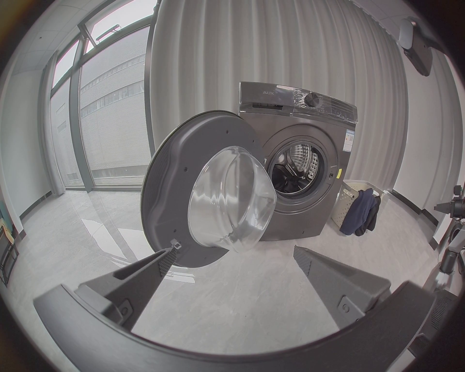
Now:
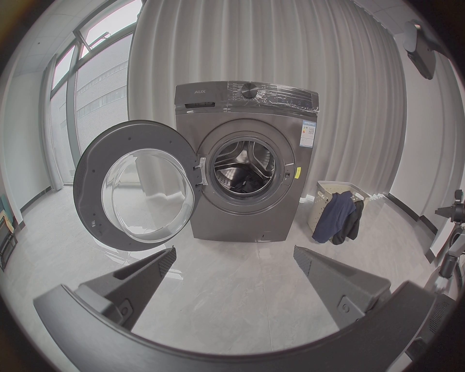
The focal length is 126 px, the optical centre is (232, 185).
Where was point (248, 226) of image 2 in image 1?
[293, 223]
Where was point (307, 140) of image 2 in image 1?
[347, 146]
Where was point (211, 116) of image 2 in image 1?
[277, 118]
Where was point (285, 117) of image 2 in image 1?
[335, 126]
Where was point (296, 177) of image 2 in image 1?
[337, 177]
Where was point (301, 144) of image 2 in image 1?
[344, 149]
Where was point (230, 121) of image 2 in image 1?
[293, 125]
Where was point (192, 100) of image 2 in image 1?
[261, 100]
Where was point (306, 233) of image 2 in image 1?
[332, 227]
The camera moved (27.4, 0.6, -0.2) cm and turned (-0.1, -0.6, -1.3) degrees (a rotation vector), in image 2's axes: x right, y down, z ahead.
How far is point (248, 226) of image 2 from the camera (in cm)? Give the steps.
In image 1: (293, 223)
Lens distortion: too large to triangulate
Depth: about 68.9 cm
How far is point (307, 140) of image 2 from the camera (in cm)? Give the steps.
In image 1: (347, 146)
Lens distortion: too large to triangulate
Depth: about 47.4 cm
